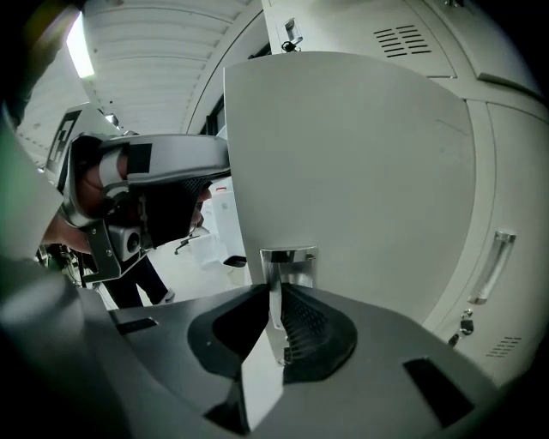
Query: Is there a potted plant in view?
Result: No, there is no potted plant in view.
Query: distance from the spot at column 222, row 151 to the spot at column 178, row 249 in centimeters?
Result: About 249.5 cm.
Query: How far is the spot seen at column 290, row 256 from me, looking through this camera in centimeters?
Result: About 9.7 cm.
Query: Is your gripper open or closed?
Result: My gripper is nearly closed, with its fingers around a metal handle.
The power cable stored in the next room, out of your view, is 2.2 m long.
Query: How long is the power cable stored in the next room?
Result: 2.2 m long
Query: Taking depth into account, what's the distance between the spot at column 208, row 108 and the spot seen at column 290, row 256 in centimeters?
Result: About 320.1 cm.
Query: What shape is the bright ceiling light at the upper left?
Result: Rectangular
